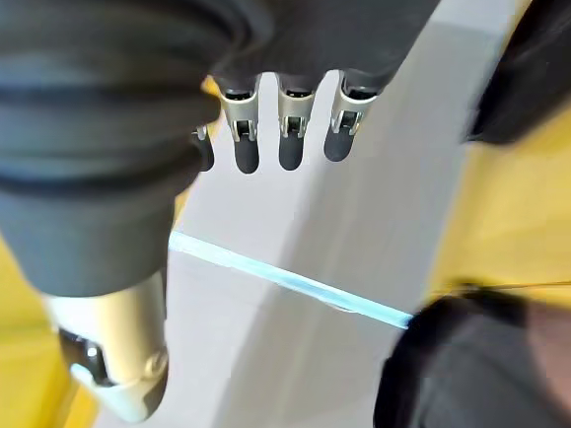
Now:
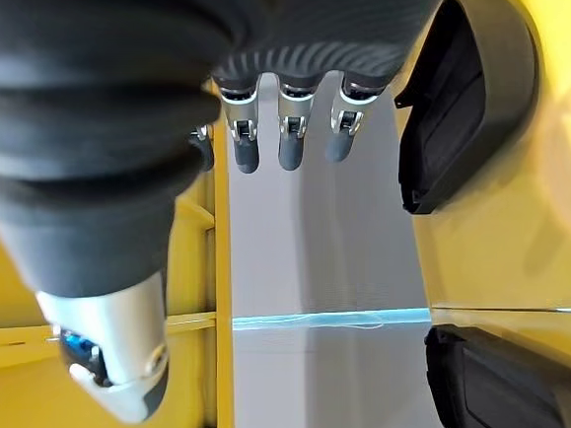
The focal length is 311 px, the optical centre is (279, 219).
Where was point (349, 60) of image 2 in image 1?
on the gripper
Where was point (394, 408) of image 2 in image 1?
[331, 406]
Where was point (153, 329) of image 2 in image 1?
on the gripper
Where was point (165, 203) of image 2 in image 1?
on the gripper
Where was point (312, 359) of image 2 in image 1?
[264, 317]
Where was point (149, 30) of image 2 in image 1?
on the gripper
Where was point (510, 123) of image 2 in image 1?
out of view
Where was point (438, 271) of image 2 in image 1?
[467, 237]
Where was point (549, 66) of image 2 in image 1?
out of view
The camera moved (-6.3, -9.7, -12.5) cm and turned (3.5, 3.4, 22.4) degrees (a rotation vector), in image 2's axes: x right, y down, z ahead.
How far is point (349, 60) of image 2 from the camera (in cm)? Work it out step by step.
In image 1: it moves with the camera, so can't triangulate
Depth by eye ≈ 8.8 cm
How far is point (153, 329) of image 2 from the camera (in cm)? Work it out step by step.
In image 1: it moves with the camera, so can't triangulate
Depth by eye ≈ 8.3 cm
